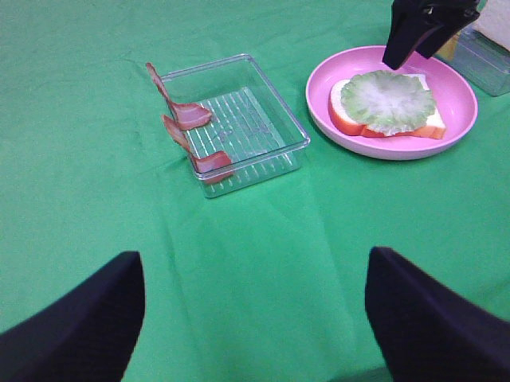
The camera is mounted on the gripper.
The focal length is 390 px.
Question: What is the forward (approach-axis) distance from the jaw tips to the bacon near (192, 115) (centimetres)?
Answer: 42.4 centimetres.

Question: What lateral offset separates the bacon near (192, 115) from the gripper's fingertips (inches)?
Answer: Left 3.0 inches.

